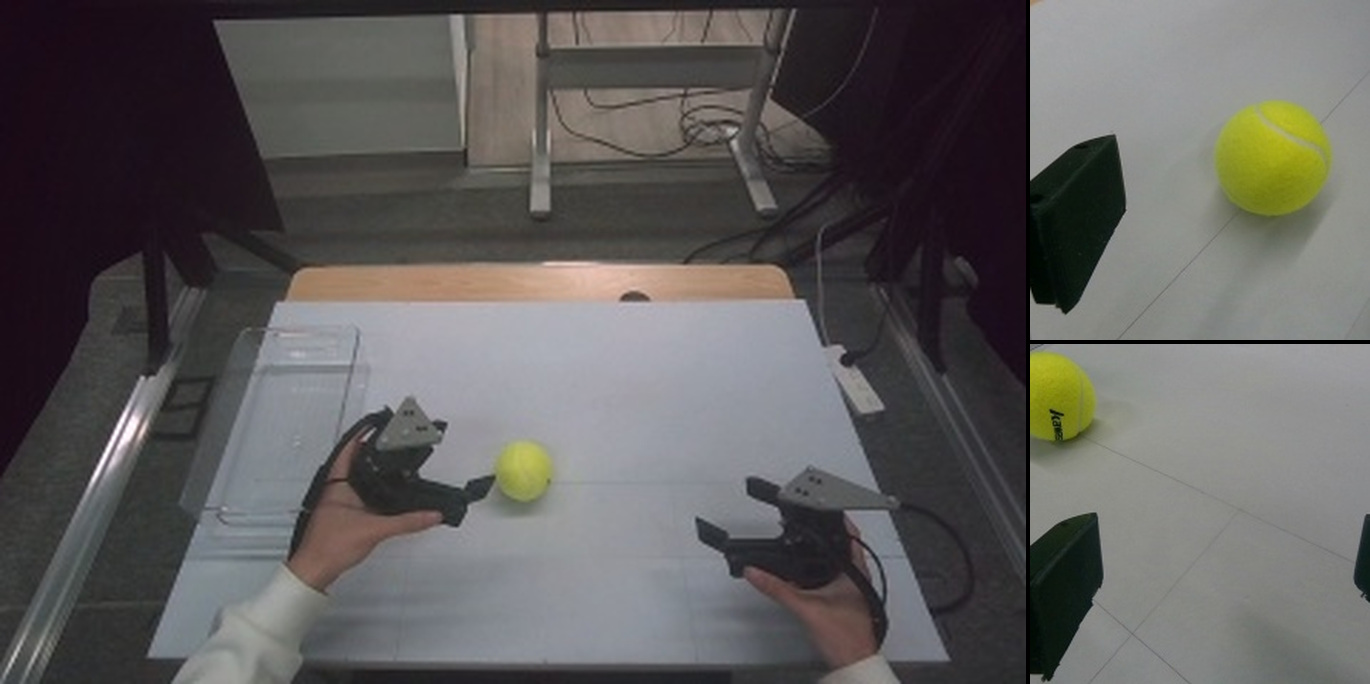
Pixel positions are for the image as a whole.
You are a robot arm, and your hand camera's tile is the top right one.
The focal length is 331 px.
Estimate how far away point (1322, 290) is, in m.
0.19
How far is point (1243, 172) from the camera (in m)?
0.17
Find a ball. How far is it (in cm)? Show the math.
Pixel: (1273, 158)
Opposite edges: (1218, 174), (1328, 142)
Span in the image = sqrt((1328 - 1218)^2 + (174 - 142)^2) = 115 px
Actual span: about 6.1 cm
Distance from the camera = focal length * actual span / span in the image = 331 * 6.1 / 115 = 17.6 cm
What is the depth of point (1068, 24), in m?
0.31
